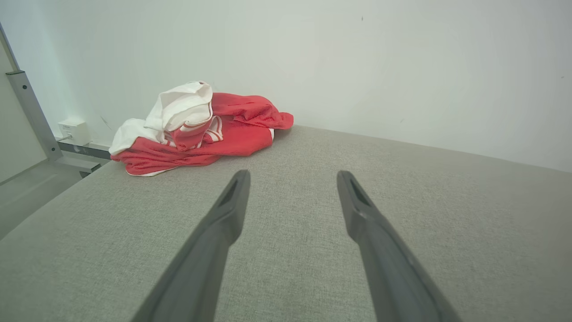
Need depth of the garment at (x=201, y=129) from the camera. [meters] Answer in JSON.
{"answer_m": 0.324}
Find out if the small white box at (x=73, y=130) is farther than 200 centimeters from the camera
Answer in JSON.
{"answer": false}
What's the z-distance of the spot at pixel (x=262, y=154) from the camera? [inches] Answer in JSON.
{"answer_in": 14.1}
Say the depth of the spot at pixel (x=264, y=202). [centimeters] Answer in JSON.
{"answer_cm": 26.9}
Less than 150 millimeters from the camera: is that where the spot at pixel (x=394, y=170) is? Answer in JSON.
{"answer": false}
